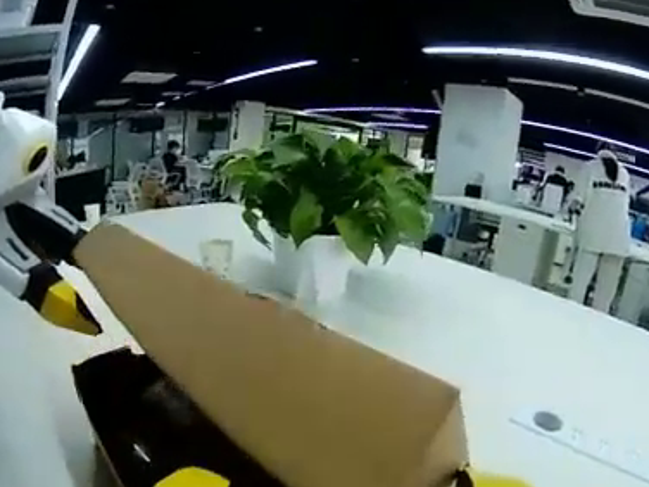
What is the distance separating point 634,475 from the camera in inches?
8.89

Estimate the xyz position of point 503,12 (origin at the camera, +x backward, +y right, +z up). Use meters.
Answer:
(-2.630, 1.591, 2.260)

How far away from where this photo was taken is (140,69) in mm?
4888

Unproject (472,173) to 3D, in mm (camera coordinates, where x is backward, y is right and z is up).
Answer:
(-5025, 2151, 1090)

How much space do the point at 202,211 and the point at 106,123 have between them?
5870mm

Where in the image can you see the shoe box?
(168,448)

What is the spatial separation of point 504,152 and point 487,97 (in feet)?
2.905

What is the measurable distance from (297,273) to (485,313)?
1.237ft

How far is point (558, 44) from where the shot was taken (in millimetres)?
2795

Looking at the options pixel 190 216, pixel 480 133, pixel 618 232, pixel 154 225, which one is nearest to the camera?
pixel 154 225

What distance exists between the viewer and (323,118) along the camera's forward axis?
618.7 cm

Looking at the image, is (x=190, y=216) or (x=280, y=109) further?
(x=280, y=109)

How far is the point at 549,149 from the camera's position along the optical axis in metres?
5.504

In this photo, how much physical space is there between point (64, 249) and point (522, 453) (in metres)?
0.488

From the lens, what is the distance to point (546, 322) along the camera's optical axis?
2.099ft

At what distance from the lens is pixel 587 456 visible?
10.70 inches

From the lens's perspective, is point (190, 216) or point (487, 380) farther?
point (190, 216)

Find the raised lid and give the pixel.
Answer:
(280, 379)

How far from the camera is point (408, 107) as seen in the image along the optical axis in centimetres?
575.1
